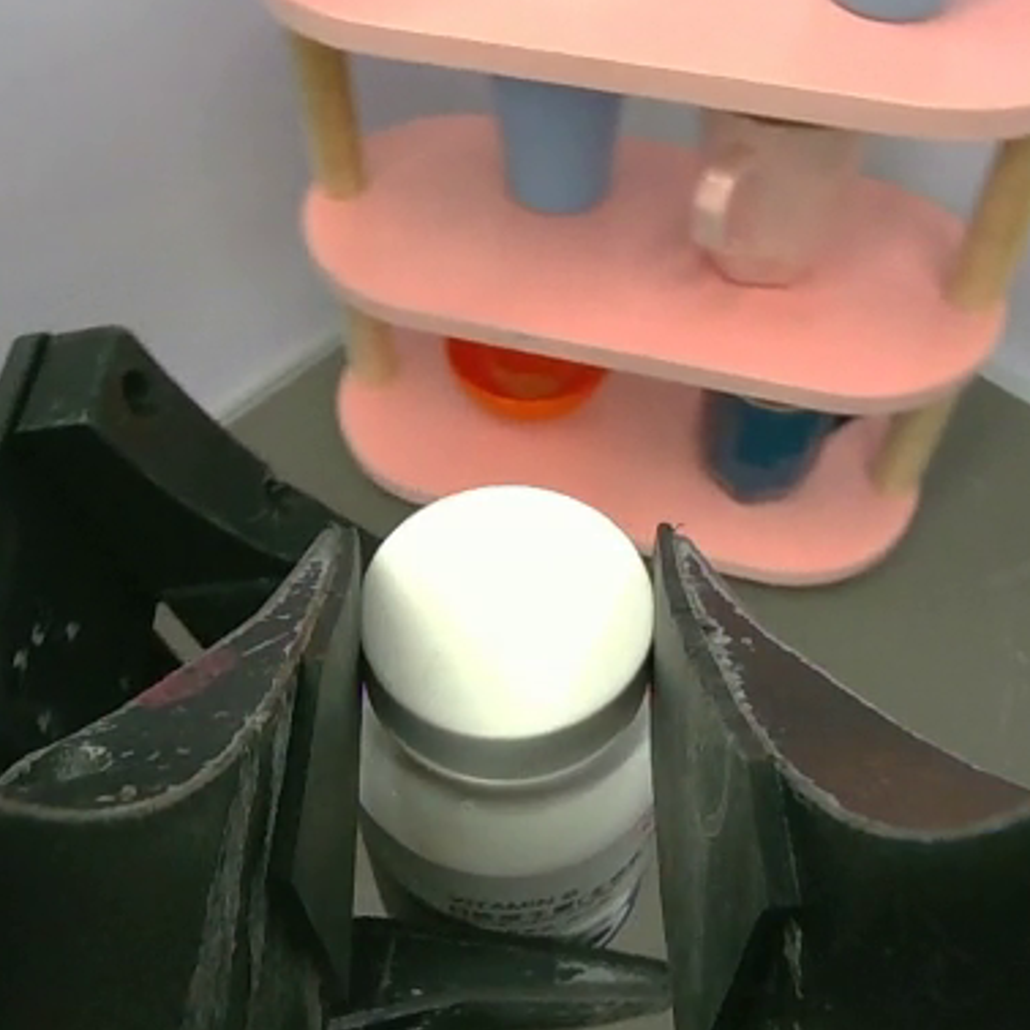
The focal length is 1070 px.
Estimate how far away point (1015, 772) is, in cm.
60.6
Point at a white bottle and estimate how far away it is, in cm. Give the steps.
Pixel: (508, 595)
Edges: (505, 486), (505, 930)
Apparent span = 930 - 486 = 444 px
Actual span ≈ 6.2 cm
Depth = focal length · actual span / apparent span = 1070 · 6.2 / 444 = 14.9 cm
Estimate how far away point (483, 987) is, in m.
0.153
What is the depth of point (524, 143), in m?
0.583
